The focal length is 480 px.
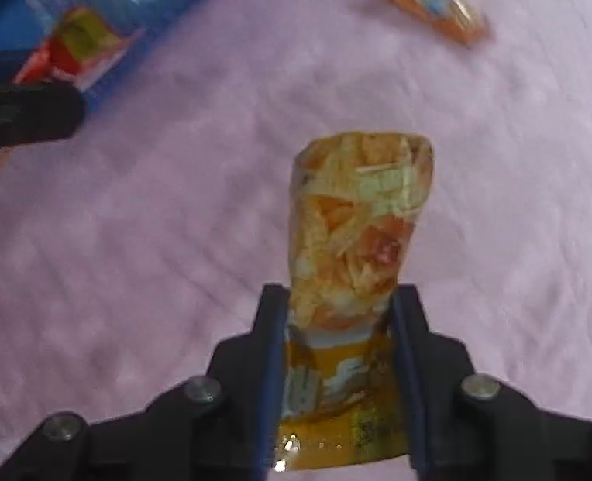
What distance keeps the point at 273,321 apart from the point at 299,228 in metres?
0.03

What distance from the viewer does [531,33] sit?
0.27m

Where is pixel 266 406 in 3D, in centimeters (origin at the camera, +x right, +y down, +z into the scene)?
(-0.6, 2.9, 8.0)

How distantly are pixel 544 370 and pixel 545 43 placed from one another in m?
0.21

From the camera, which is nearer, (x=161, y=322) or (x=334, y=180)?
(x=334, y=180)

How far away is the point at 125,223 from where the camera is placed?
25.5 cm

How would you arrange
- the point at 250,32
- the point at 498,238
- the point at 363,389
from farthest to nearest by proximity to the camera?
1. the point at 250,32
2. the point at 498,238
3. the point at 363,389

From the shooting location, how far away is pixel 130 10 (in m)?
0.26

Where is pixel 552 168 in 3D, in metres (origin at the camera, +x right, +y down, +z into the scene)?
(0.140, -0.037, 0.231)

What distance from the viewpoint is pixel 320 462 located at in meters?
0.11

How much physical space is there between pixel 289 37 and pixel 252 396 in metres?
0.27

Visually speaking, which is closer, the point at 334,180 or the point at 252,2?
the point at 334,180

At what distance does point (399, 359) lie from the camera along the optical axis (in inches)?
3.74

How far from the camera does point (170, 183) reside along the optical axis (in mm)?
261

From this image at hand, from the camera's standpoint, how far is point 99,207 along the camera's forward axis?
0.26 m

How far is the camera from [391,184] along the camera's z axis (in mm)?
113

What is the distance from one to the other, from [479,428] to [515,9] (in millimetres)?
310
